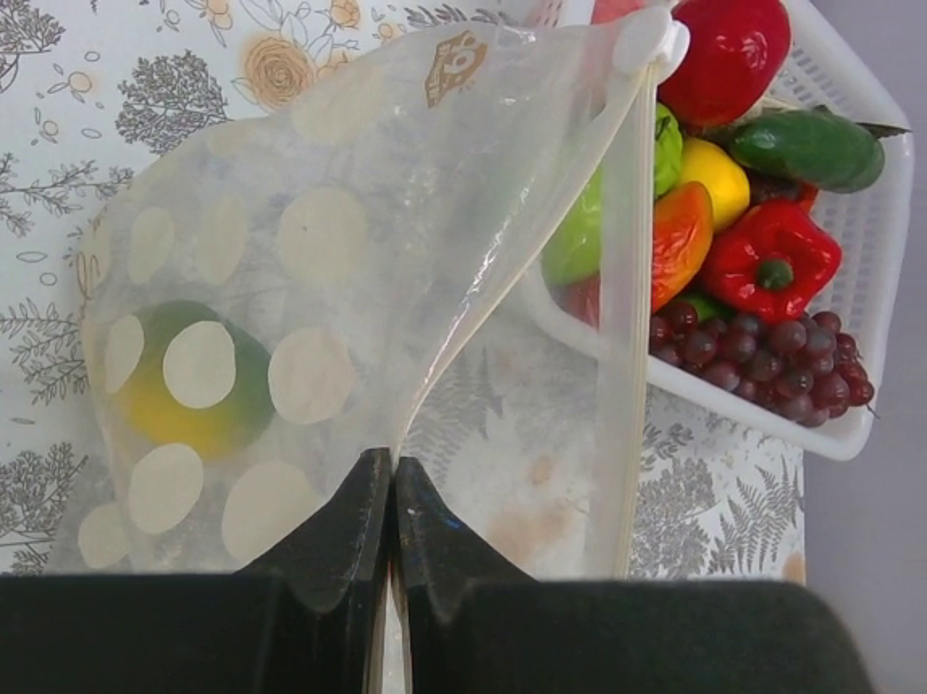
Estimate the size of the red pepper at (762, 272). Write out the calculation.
True size: about 7.2 cm
Edges: (730, 304), (813, 222)
Size in the image = sqrt((813 - 730)^2 + (304 - 222)^2) = 117 px
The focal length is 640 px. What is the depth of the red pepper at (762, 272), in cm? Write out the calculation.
Depth = focal length * true size / size in the image = 640 * 7.2 / 117 = 39.4 cm
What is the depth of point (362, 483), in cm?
12.0
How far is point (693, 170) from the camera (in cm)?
40.4
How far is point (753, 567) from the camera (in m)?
0.569
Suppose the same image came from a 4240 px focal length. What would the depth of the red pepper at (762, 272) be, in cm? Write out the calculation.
Depth = focal length * true size / size in the image = 4240 * 7.2 / 117 = 260.9 cm
